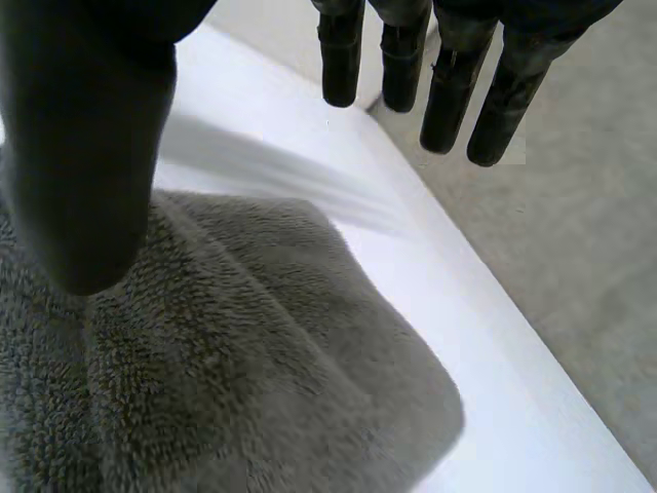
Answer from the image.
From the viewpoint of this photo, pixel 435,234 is 63.2cm away.
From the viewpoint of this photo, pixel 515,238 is 65.9cm away.
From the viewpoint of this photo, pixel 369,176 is 61.7cm away.
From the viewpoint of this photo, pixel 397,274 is 45.6cm away.
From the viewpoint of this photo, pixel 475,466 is 31.6cm away.
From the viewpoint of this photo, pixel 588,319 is 57.4cm away.
